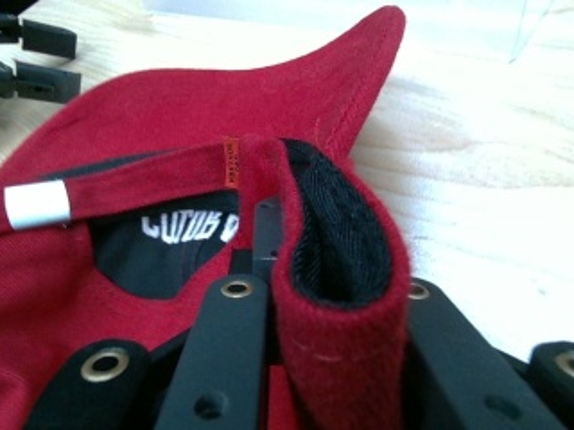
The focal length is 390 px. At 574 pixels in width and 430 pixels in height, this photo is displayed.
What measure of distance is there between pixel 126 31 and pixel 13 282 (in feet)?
0.865

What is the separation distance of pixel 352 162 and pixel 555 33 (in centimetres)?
11.9

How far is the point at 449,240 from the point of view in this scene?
149mm

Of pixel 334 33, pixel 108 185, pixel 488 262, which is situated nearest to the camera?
pixel 488 262

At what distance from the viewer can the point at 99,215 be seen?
0.559ft

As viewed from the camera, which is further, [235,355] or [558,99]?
[558,99]

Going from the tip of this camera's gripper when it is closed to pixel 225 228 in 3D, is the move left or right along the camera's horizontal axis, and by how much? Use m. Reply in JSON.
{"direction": "left", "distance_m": 0.031}

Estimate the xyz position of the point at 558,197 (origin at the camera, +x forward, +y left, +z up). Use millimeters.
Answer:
(147, -100, 6)

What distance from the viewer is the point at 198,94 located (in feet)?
0.715

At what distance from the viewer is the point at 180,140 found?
0.681ft

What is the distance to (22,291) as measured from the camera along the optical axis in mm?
154

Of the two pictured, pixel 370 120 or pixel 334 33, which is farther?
pixel 334 33

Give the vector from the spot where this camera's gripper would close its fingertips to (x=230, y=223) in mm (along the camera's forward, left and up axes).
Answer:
(64, 29, 0)

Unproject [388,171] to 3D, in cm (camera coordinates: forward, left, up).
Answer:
(17.4, -4.5, 2.0)

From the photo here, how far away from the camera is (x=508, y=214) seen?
149 mm

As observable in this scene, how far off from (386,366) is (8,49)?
47.7cm

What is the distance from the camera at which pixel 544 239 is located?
140 millimetres

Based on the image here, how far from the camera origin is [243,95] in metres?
0.210

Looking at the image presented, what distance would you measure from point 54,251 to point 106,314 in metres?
0.036

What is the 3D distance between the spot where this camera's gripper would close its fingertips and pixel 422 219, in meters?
0.069

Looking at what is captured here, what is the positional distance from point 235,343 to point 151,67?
0.276m

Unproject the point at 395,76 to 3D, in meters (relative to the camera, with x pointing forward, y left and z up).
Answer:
(0.208, -0.057, 0.074)

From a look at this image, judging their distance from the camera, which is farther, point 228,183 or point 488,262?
point 228,183

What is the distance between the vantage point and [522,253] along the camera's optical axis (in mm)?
140

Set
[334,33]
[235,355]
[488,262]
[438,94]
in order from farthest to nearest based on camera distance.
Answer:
1. [334,33]
2. [438,94]
3. [488,262]
4. [235,355]

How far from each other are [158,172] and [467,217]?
0.425 ft

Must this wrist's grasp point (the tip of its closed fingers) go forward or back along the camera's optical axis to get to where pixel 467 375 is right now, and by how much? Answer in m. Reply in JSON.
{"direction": "back", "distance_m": 0.054}
